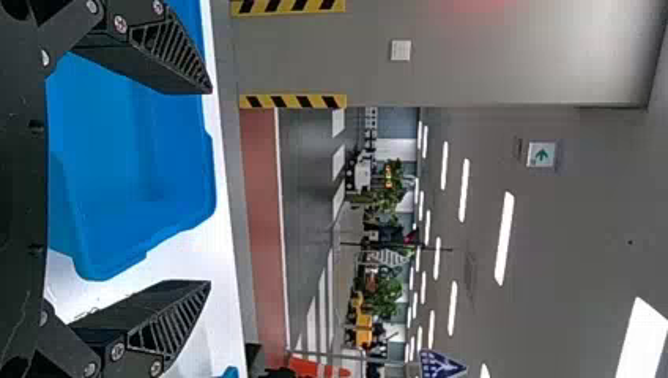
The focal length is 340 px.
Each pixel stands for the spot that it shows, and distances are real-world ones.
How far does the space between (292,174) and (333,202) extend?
3.443 meters

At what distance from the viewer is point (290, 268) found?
163.81 inches

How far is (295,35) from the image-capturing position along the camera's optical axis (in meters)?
2.330

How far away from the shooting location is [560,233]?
3.128 m

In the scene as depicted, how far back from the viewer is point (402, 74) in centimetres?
228.5

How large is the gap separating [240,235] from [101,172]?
91.26 inches

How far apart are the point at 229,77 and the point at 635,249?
292.7 centimetres

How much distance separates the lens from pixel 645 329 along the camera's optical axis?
6.858ft

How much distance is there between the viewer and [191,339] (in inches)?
23.64

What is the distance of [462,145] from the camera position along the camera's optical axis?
7.049m

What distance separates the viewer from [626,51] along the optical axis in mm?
2050

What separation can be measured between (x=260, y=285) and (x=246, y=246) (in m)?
0.661

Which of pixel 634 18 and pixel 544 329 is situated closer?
pixel 634 18

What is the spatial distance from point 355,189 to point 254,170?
6.800 metres

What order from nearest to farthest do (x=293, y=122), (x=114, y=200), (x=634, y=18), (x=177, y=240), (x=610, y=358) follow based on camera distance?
(x=114, y=200) < (x=177, y=240) < (x=634, y=18) < (x=610, y=358) < (x=293, y=122)

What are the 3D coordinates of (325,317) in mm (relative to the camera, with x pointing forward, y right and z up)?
(6528, -173, -2491)

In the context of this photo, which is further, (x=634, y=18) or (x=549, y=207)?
(x=549, y=207)

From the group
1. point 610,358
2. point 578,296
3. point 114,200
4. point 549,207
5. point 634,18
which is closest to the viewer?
point 114,200

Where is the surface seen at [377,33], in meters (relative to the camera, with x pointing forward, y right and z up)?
(2.250, 0.284, 1.022)

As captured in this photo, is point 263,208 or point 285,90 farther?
point 263,208

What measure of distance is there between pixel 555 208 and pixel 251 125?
293.8 cm

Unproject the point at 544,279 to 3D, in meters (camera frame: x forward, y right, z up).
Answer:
(3.415, 2.120, -0.929)

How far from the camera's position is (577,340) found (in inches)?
110.75
